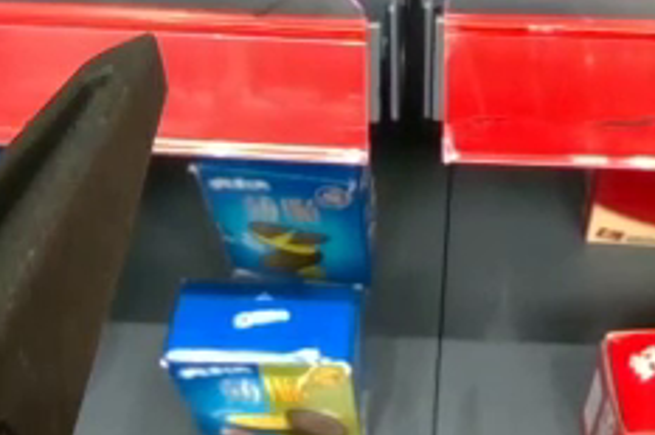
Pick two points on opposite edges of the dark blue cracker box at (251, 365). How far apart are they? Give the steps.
Actual size ≈ 9.9 cm
Edge pixels: (161, 363), (358, 368)
Size in pixels = √((358 - 161)² + (368 - 363)²) = 197 px
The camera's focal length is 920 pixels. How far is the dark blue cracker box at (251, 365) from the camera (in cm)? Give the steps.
Distance from the camera = focal length · actual size / size in pixels = 920 · 9.9 / 197 = 46.2 cm
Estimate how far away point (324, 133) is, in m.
0.245
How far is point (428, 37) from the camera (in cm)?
23.4
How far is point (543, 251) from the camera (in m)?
0.630
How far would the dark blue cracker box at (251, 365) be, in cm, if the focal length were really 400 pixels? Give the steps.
Distance from the camera = focal length · actual size / size in pixels = 400 · 9.9 / 197 = 20.1 cm
